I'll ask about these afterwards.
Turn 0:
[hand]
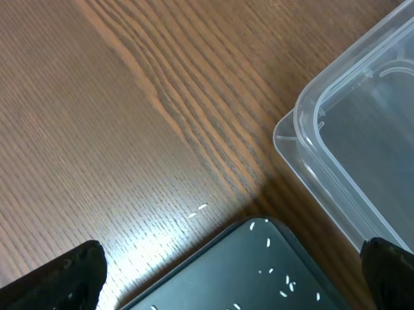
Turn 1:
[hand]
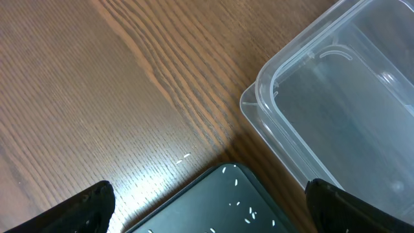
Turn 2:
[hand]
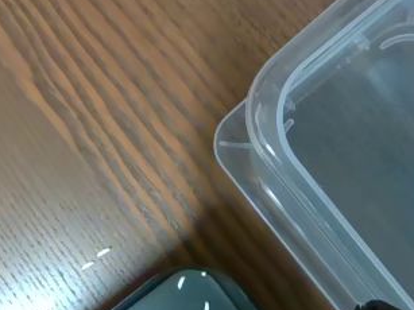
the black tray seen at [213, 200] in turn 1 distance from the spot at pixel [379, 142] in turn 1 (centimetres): 18
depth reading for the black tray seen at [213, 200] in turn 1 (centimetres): 22
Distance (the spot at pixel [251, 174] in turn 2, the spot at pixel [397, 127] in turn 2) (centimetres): 8
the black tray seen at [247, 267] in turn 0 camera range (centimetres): 22
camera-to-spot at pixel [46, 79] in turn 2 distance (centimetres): 23
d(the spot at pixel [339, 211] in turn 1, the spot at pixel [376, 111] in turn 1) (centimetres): 19
